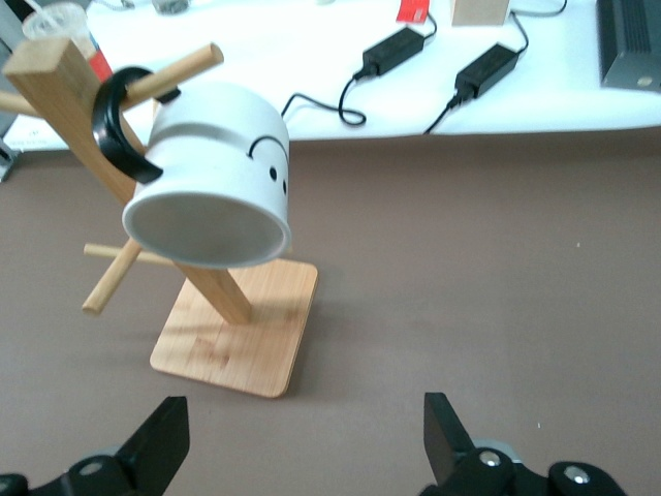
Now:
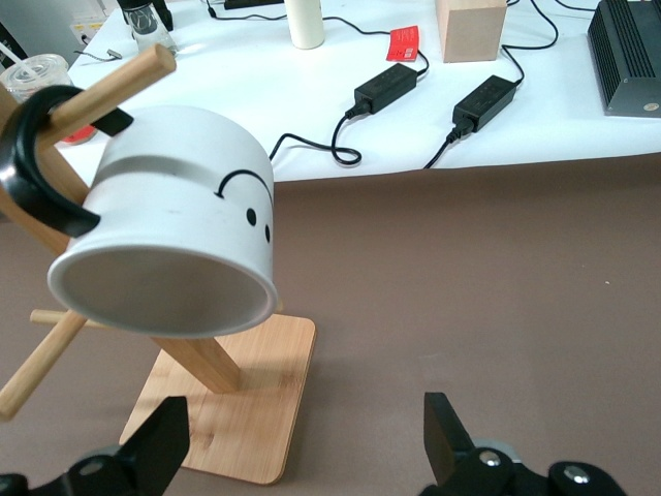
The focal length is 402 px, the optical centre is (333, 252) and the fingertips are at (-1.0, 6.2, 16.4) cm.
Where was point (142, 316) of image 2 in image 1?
[184, 248]
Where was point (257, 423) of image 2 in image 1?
[266, 349]
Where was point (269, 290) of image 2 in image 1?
[285, 231]
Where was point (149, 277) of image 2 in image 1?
[191, 218]
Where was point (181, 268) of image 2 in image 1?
[215, 212]
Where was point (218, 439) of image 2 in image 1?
[232, 361]
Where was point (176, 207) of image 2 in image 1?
[218, 164]
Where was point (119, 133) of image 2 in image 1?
[169, 102]
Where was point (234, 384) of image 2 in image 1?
[247, 317]
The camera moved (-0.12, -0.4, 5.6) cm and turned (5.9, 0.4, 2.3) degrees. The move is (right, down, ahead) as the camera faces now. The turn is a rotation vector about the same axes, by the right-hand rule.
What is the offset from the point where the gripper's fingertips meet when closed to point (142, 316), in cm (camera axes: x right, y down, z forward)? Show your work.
In image 1: (184, 248)
Lens distortion: small
With the camera's turn undone = (184, 248) rotated by (-5.9, -0.4, -2.3) degrees = (181, 296)
Parallax in x = 181 - 142 = 39 px
Pixels from centre = 181 - 333 = -152 px
Depth = (focal length * move right - pixels from centre * move ahead) / parallax = (402 * (-0.12) - (-152) * 5.6) / 39 = (-48.24 - (-851.2)) / 39 = 802.96 / 39 = 20.6 cm
Right of the camera = (x - centre x) * depth / focal length = (142 - 333) * 20.6 / 402 = -9.8 cm
Down from the camera = (y - centre y) * depth / focal length = (316 - 252) * 20.6 / 402 = 3.3 cm
Offset = (right, down, depth) - fingertips = (-9.8, 3.3, 20.6) - (-1.0, 6.2, 16.4) = (-8.8, -2.9, 4.2) cm
Is that point where the fingertips would close? no
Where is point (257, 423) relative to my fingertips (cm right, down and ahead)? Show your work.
In image 1: (266, 349)
Lens distortion: small
With the camera's turn undone = (266, 349) rotated by (-5.9, -0.4, -2.3) degrees = (266, 397)
Parallax in y = 397 - 423 = -26 px
Pixels from centre = 397 - 252 = 145 px
Depth = (focal length * move down - pixels from centre * move ahead) / parallax = (402 * (-0.4) - 145 * 5.6) / (-26) = (-160.8 - 812) / (-26) = -972.8 / (-26) = 37.4 cm
Right of the camera = (x - centre x) * depth / focal length = (257 - 333) * 37.4 / 402 = -7.1 cm
Down from the camera = (y - centre y) * depth / focal length = (423 - 252) * 37.4 / 402 = 15.9 cm
Offset = (right, down, depth) - fingertips = (-7.1, 15.9, 37.4) - (-1.0, 6.2, 16.4) = (-6.1, 9.7, 21.0) cm
Is that point where the fingertips would close? no
